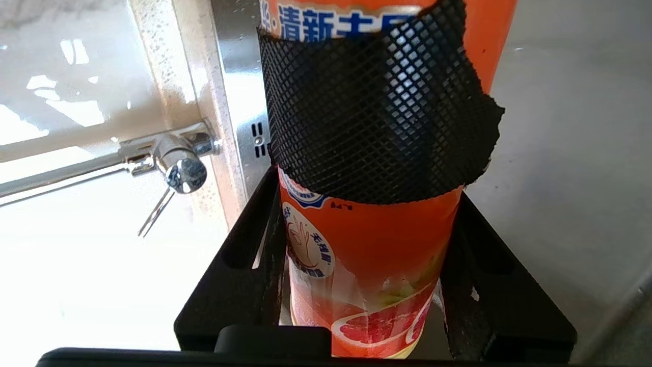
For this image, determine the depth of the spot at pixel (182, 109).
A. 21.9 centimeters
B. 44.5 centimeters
B. 44.5 centimeters
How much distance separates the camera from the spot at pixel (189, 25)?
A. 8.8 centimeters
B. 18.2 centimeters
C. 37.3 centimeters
C. 37.3 centimeters
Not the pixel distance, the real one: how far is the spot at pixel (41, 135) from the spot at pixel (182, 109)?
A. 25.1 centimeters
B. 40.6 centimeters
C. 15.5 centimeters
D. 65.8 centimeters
C. 15.5 centimeters
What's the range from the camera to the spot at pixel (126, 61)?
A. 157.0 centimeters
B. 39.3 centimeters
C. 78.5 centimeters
B. 39.3 centimeters
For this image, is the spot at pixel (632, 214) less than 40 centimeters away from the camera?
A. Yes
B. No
A. Yes
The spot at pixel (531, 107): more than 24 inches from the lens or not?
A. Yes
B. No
B. No
